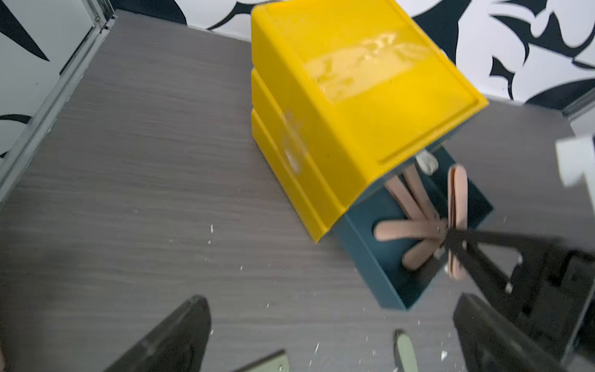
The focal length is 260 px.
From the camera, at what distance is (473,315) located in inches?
3.25

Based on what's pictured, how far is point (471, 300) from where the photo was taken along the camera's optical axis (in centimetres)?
8.5

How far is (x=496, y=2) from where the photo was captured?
1.486 feet

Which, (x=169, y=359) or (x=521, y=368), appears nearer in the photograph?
(x=521, y=368)

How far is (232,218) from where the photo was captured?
405 millimetres

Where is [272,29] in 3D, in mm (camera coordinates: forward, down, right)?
(247, -142, -23)

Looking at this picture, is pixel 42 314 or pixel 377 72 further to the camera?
pixel 42 314

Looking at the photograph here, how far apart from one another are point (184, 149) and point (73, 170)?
0.459 ft

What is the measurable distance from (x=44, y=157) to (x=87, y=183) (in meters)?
0.069

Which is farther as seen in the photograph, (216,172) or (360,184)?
(216,172)

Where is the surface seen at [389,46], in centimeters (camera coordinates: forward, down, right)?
(26.5, -14.3, 10.1)

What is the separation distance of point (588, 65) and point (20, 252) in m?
1.109

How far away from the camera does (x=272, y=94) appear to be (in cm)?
30.2

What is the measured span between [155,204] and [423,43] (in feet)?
1.328

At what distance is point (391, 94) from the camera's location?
0.783 ft

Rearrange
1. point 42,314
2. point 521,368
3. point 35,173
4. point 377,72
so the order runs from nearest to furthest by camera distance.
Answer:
1. point 521,368
2. point 377,72
3. point 42,314
4. point 35,173

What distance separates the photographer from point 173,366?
0.289 ft

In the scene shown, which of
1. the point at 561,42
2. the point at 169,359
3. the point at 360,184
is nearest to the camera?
the point at 169,359

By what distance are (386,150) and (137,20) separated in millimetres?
569

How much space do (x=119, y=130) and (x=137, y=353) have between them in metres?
0.445

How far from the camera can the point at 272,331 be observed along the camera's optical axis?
1.165 feet

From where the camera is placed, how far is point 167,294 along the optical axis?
0.358 m

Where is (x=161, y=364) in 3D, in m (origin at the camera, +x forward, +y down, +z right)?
(0.081, 0.045, -0.036)
